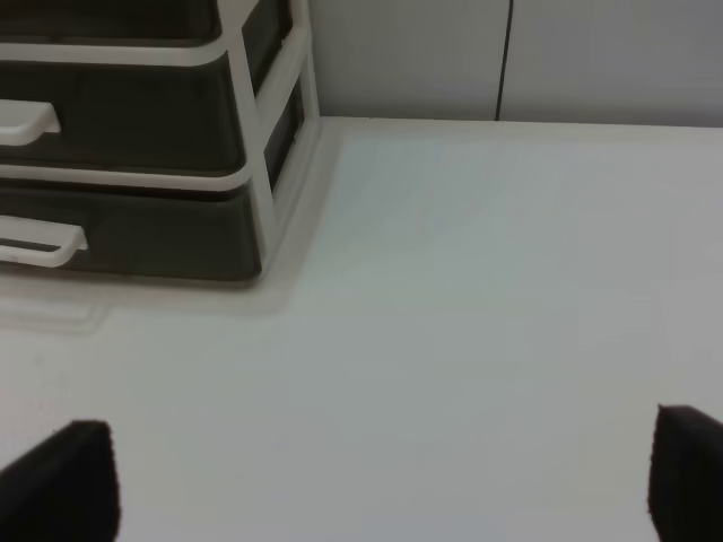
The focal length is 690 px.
How far in front of the tool tip does the white handle seen at [63, 236] sit along the tool axis, ignoring sideways offset, in centimeters? Round it. Leave out the unit.
34

Am I to the right of the white handle seen at [63, 236], meaning I should slide left?
Yes

